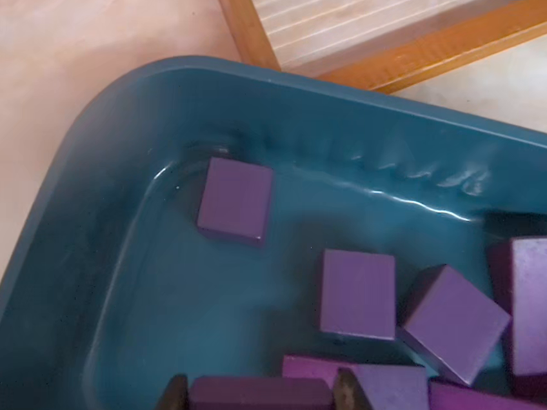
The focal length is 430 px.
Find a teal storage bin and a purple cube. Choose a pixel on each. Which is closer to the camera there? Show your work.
Teal storage bin: pixel (129, 302), depth ≈ 20.6 cm
Purple cube: pixel (456, 323), depth ≈ 16.8 cm
Compare the depths: 16.8 < 20.6
Answer: purple cube
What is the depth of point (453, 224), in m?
0.205
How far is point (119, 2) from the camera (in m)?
0.262
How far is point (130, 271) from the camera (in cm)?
21.0
